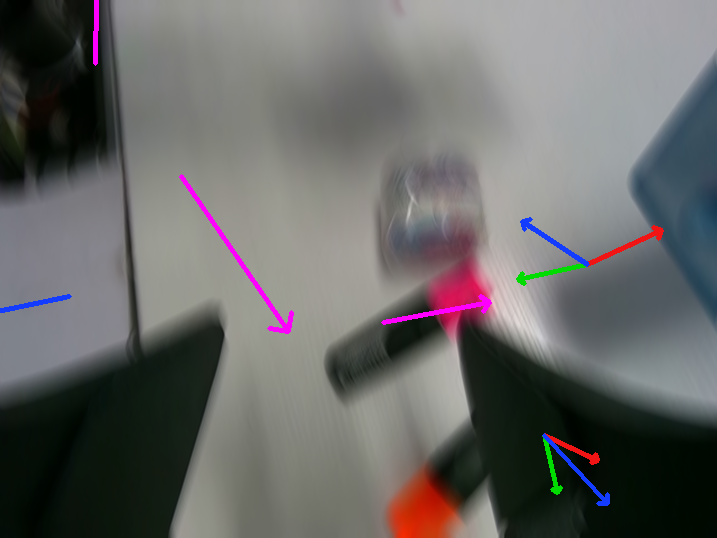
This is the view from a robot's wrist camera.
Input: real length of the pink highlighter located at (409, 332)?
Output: ~104 mm
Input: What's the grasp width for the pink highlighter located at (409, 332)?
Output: ~26 mm
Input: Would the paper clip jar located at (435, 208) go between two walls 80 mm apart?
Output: yes
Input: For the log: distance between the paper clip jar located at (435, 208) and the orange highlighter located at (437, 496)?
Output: ~150 mm
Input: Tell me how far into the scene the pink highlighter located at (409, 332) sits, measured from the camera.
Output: ~257 mm
